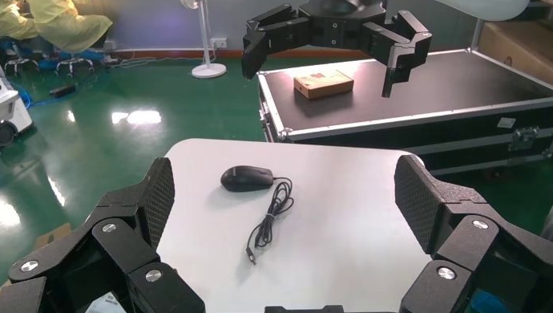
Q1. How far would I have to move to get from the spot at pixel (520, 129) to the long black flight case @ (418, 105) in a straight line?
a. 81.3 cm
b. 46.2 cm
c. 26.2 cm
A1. b.

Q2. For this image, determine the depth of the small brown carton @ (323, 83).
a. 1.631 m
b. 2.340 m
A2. a.

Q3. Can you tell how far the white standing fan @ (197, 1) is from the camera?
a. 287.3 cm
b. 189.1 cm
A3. a.

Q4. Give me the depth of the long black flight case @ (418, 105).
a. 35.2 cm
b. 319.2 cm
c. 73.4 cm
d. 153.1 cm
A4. d.

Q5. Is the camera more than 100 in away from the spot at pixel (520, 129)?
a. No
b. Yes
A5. a.

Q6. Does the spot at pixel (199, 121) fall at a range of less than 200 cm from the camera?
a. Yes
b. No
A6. b.

